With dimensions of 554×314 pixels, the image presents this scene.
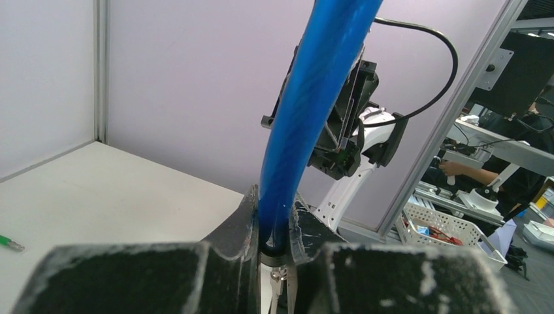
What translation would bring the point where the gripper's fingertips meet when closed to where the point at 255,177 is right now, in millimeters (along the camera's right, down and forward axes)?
(-77, 49, 803)

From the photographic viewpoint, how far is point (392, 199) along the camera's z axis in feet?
2.98

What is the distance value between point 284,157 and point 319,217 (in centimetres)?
54.2

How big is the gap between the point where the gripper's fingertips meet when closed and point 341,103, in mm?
126

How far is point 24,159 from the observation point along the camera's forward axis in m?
0.74

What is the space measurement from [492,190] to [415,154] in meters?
0.65

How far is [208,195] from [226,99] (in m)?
0.30

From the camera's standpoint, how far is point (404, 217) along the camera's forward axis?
3.066ft

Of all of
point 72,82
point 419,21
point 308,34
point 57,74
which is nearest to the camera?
point 308,34

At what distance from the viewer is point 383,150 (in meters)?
0.56

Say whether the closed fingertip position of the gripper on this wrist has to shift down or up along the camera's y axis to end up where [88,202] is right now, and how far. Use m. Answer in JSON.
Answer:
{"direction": "down", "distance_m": 0.094}

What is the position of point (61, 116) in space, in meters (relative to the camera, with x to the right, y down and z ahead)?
(-0.630, -0.119, 0.806)

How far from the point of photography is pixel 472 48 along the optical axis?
0.71 meters

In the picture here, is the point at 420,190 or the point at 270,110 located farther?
the point at 420,190

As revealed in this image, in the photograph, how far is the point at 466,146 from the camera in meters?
0.94

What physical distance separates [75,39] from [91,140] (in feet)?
1.09

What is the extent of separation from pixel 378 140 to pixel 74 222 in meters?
0.68

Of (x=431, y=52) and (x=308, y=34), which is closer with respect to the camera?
(x=308, y=34)

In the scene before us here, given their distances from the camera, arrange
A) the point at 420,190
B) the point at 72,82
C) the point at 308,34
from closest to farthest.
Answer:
the point at 308,34
the point at 72,82
the point at 420,190

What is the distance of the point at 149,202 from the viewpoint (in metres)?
0.76

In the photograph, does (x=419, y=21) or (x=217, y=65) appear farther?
(x=217, y=65)

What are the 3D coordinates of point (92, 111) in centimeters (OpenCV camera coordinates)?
(-61.3, -15.3, 91.8)

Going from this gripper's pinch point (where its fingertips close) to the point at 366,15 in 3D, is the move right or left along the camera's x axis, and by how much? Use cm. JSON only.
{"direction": "right", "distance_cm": 2.1}

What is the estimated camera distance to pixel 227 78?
2.758 ft

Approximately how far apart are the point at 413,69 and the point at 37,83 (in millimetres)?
978

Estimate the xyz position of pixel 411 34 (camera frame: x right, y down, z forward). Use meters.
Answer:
(0.343, -0.317, 0.719)

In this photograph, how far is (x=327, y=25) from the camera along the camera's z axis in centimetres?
6.1
